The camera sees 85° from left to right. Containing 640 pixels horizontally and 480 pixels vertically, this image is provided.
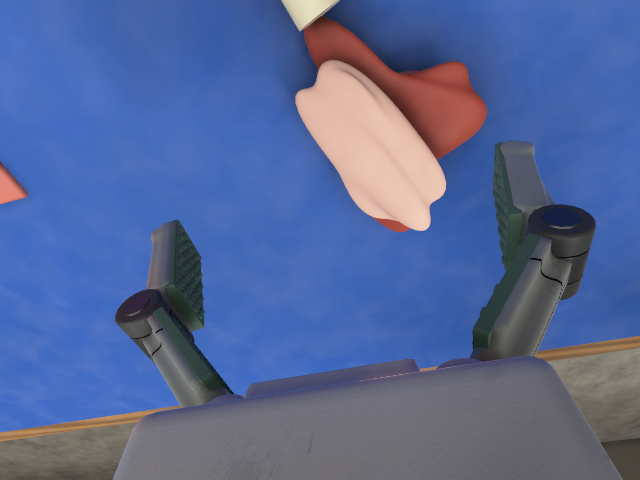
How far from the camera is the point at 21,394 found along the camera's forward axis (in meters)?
0.484

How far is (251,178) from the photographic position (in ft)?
0.941

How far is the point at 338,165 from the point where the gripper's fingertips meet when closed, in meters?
0.088

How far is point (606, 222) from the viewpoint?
0.318m

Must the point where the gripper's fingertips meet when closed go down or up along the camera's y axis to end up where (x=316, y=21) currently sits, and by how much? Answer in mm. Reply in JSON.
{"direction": "up", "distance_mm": 114}

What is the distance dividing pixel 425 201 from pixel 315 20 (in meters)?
0.130

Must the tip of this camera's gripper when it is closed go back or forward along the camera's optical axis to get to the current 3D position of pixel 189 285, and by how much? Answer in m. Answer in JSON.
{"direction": "back", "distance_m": 0.022}

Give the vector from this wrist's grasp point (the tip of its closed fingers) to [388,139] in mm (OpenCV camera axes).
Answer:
(37, -47, 58)

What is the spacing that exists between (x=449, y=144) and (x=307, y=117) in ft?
0.311

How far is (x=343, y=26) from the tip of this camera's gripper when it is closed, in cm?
12.1

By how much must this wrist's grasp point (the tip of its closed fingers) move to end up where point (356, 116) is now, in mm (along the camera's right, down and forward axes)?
(17, -60, 54)

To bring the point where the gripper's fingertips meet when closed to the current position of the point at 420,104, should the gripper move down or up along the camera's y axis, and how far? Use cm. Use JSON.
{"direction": "up", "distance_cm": 7.0}

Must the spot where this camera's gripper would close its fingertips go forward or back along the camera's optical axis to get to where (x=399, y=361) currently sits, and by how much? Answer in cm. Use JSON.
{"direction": "back", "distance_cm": 9.0}

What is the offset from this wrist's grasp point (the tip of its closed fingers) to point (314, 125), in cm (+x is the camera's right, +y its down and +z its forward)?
(-0.9, -5.8, 6.6)

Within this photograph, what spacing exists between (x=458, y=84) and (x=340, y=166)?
0.087 meters

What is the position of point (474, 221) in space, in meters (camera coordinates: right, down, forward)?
(0.140, -0.017, 0.315)

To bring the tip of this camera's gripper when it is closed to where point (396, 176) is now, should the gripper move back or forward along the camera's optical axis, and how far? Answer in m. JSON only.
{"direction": "forward", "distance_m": 0.067}

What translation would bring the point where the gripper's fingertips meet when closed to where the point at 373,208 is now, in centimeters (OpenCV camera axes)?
(3.4, -0.8, 9.9)

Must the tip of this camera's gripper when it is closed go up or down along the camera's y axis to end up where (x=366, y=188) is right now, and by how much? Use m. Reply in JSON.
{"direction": "up", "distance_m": 0.020}

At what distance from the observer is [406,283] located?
36.2cm
